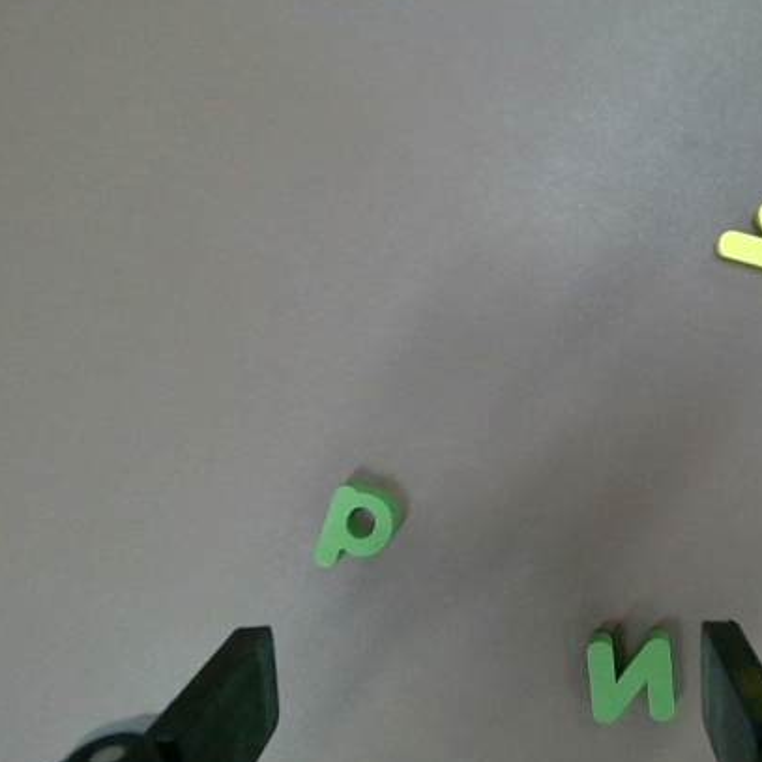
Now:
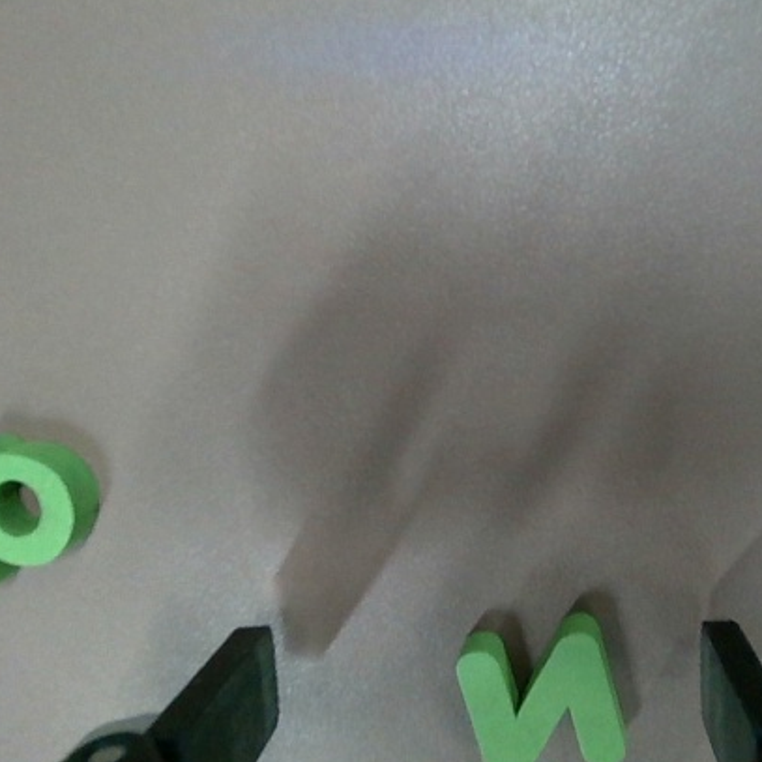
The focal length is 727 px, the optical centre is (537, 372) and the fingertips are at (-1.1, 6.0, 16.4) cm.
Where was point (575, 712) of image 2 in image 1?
[650, 685]
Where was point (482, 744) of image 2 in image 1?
[593, 697]
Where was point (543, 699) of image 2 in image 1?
[633, 675]
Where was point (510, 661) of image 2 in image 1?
[615, 651]
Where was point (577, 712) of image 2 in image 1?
[651, 685]
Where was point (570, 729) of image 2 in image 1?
[645, 695]
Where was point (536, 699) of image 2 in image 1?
[629, 674]
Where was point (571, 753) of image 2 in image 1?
[644, 710]
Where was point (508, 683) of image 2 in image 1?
[614, 662]
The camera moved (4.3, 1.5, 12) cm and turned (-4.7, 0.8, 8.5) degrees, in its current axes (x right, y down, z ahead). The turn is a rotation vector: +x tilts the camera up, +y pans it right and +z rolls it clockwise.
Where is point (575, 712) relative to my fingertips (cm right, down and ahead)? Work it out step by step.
In image 1: (650, 685)
Lens distortion: small
With the camera's turn undone = (650, 685) rotated by (4.7, -0.8, -8.5) degrees = (676, 598)
Parallax in y = 598 - 712 = -114 px
Pixels from centre = 598 - 372 = 226 px
Depth = (focal length * move down - pixels from centre * move ahead) / parallax = (727 * 1.5 - 226 * 12) / (-114) = (1090.5 - 2712) / (-114) = -1621.5 / (-114) = 14.2 cm
Right of the camera = (x - centre x) * depth / focal length = (575 - 537) * 14.2 / 727 = 0.7 cm
Down from the camera = (y - centre y) * depth / focal length = (712 - 372) * 14.2 / 727 = 6.6 cm
Offset = (right, down, depth) - fingertips = (0.7, 6.6, 14.2) - (-1.1, 6.0, 16.4) = (1.8, 0.6, -2.2) cm
Is that point where the fingertips would close? yes
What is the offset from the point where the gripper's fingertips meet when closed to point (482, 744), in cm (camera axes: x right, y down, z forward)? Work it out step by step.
In image 1: (593, 697)
Lens distortion: small
With the camera's turn undone = (593, 697) rotated by (4.7, -0.8, -8.5) degrees = (623, 617)
Parallax in x = 623 - 482 = 141 px
Pixels from centre = 623 - 537 = 86 px
Depth = (focal length * move right - pixels from centre * move ahead) / parallax = (727 * 4.3 - 86 * 12) / 141 = (3126.1 - 1032) / 141 = 2094.1 / 141 = 14.9 cm
Right of the camera = (x - centre x) * depth / focal length = (482 - 537) * 14.9 / 727 = -1.1 cm
Down from the camera = (y - centre y) * depth / focal length = (744 - 372) * 14.9 / 727 = 7.6 cm
Offset = (right, down, depth) - fingertips = (-1.1, 7.6, 14.9) - (-1.1, 6.0, 16.4) = (0.0, 1.6, -1.5) cm
Is that point where the fingertips would close? maybe
